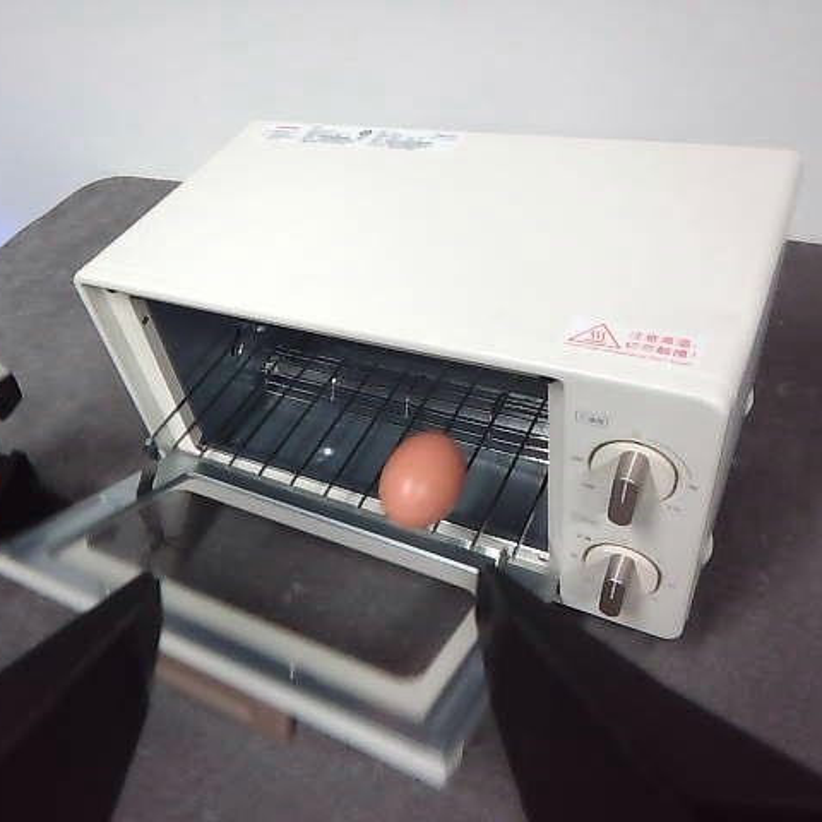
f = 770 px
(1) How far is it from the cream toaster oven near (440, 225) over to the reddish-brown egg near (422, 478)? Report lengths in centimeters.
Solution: 14.0 cm
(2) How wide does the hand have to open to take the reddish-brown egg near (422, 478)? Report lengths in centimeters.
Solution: 4.4 cm
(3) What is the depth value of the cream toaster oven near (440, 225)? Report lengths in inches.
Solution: 16.7 in
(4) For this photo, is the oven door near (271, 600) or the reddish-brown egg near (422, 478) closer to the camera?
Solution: the reddish-brown egg
